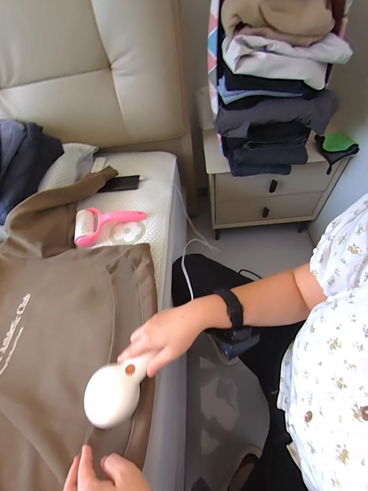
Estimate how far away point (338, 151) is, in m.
0.672
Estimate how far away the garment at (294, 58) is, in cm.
47.8
